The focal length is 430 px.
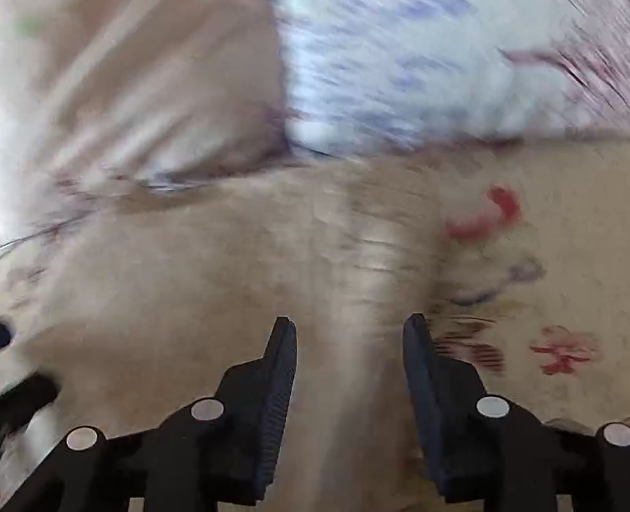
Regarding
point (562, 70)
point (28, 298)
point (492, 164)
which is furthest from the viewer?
point (28, 298)

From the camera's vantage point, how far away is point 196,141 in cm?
31.0

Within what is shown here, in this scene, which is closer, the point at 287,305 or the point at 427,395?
the point at 427,395

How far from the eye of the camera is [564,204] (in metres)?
0.199

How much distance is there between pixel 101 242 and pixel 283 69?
174 mm

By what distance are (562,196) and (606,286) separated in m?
0.064

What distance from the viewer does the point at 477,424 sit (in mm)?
74

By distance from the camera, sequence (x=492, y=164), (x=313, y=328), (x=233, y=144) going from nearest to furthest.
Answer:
(x=313, y=328), (x=492, y=164), (x=233, y=144)

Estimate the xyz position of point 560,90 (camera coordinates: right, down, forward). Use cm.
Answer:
(13.1, -8.7, 18.8)

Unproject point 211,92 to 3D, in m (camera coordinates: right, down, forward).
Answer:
(-0.077, -0.117, 0.287)

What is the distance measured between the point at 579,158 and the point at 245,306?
0.205m

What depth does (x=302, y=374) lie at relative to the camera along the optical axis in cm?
14.6

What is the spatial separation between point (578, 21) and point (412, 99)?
10.6 centimetres

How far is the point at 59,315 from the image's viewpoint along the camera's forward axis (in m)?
0.211

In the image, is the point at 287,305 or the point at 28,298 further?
the point at 28,298

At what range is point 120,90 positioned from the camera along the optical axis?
0.938 ft

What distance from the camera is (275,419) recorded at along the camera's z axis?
0.089 metres

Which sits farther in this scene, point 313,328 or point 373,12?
point 373,12

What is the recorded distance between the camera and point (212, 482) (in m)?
0.068

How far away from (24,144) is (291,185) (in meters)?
0.279

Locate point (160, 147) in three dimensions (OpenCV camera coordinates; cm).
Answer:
(-12.5, -8.4, 31.6)

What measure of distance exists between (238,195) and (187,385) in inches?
4.31

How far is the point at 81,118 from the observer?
297mm
